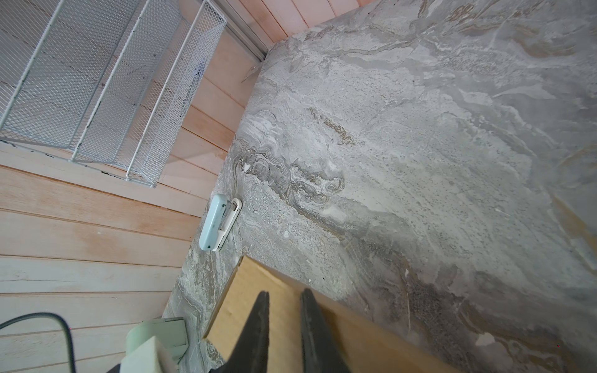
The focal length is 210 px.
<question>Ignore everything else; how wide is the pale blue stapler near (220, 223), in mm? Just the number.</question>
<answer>52</answer>
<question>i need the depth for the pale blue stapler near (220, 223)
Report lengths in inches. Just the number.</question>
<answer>16</answer>
